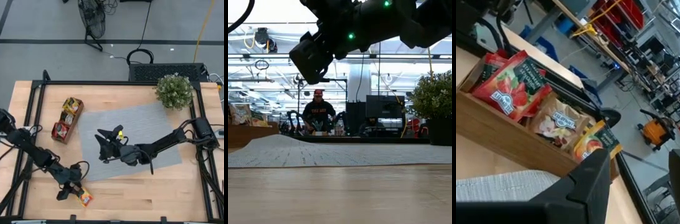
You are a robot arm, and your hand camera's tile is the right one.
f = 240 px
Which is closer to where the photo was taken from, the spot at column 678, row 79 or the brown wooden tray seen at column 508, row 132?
The brown wooden tray seen at column 508, row 132
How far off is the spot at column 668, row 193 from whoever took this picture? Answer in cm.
260.8 cm
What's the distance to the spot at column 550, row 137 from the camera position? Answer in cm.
31.8 cm
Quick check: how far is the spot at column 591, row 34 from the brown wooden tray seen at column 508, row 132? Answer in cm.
208.5 cm
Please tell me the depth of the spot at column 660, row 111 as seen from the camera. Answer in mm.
4523 mm
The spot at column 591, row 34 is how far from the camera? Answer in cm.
221.8 cm
